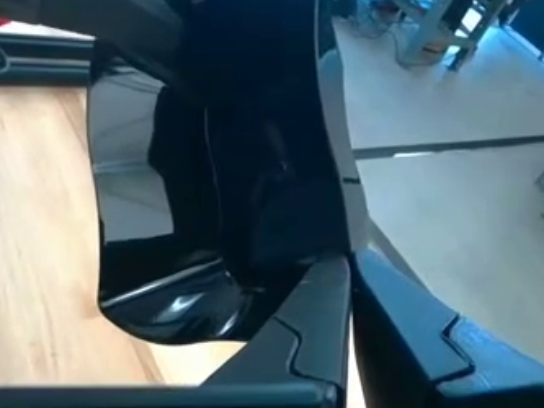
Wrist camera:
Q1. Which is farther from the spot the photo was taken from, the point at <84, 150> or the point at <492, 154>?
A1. the point at <492, 154>

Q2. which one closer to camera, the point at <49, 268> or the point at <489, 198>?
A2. the point at <49, 268>

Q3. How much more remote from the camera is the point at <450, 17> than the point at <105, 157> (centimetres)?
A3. 329.8 centimetres

